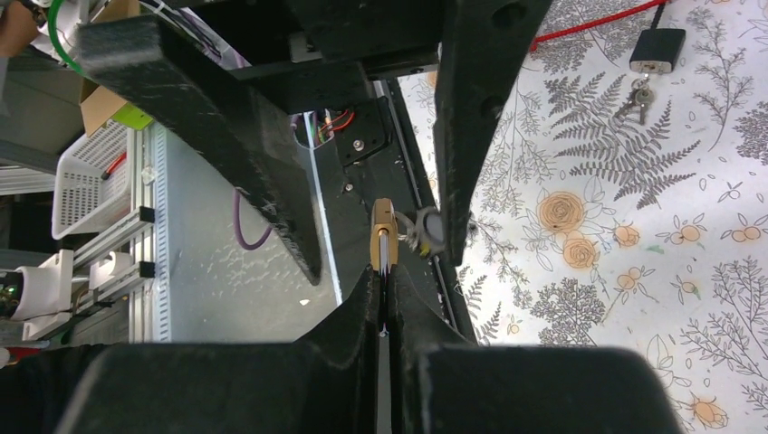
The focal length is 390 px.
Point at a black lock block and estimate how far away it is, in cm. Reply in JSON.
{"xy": [656, 50], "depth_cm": 33.1}
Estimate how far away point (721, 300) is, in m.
0.291
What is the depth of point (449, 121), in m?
0.122
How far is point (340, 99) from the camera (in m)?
0.168
